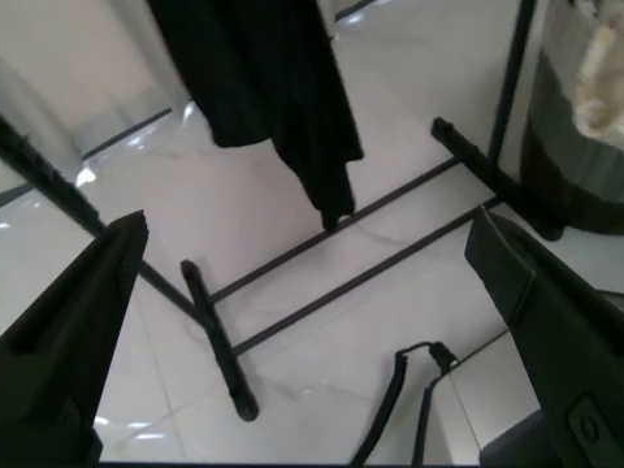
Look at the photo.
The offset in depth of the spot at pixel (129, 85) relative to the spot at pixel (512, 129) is 16 centimeters.
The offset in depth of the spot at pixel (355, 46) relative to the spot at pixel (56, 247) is 20 centimeters.
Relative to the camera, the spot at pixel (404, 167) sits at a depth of 108 centimeters.
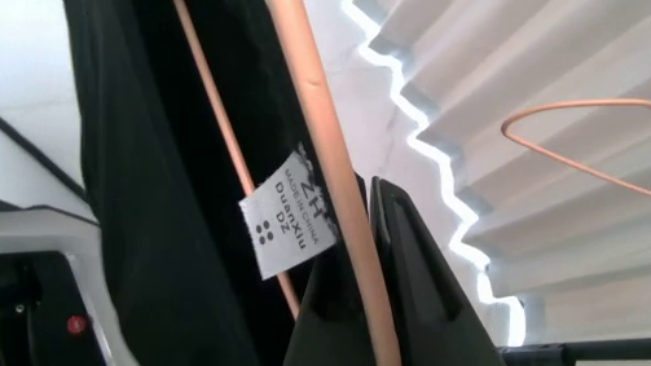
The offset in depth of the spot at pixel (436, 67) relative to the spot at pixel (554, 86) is 38 centimeters.
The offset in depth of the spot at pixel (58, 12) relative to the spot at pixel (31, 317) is 46 centimeters.
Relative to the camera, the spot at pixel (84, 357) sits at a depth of 67 centimeters.
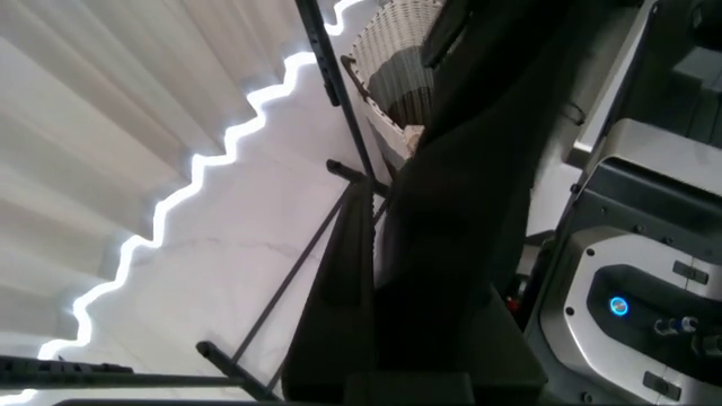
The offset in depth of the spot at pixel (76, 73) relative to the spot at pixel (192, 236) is -39 centimeters.
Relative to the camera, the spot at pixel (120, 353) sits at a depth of 118 centimeters.
